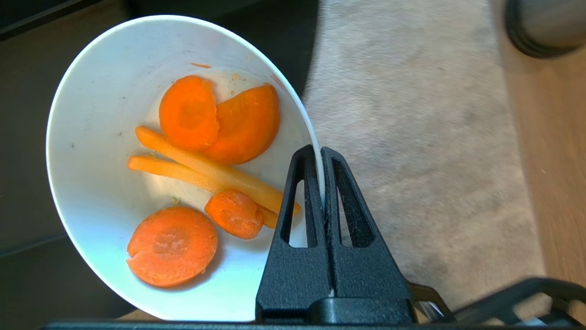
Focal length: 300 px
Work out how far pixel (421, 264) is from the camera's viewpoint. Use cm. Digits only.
81.9

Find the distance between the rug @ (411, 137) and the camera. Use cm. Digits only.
75.6

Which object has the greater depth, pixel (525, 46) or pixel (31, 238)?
pixel (525, 46)

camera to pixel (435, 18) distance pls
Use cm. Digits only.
70.9

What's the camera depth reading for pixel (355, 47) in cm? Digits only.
73.0

